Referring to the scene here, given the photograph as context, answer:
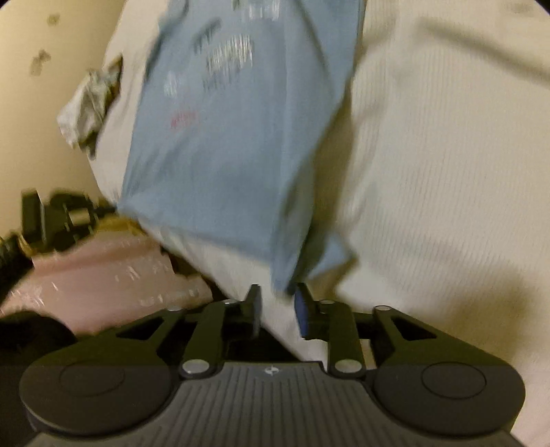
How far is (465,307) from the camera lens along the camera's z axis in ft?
0.393

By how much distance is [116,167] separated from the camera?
1.842 feet

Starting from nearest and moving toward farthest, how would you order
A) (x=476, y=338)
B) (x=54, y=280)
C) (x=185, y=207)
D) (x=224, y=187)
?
(x=476, y=338) < (x=224, y=187) < (x=185, y=207) < (x=54, y=280)

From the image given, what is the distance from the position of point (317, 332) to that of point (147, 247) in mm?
1390

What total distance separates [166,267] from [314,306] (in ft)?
4.086

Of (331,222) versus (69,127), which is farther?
(69,127)

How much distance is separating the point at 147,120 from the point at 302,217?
0.378 metres

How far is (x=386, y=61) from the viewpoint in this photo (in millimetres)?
139

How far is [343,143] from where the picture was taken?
170 millimetres

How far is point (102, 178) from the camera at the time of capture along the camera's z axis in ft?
2.210

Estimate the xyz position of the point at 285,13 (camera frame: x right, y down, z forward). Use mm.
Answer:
(14, -222, 187)

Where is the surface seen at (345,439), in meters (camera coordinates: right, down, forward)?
(0.014, 0.038, 0.035)

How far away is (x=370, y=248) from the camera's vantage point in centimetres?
16.1

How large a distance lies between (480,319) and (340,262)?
0.108 meters

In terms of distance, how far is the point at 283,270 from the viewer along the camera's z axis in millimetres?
173

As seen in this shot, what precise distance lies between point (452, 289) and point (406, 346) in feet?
0.315

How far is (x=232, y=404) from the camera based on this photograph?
4.5 cm

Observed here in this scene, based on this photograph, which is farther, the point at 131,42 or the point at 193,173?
the point at 131,42

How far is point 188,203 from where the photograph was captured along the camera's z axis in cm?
31.9

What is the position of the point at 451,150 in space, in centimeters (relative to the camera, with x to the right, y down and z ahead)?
(10.8, -5.0, 12.0)

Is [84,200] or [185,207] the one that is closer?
[185,207]

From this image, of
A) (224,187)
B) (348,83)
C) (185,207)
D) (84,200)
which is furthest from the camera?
(84,200)

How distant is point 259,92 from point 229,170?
82mm
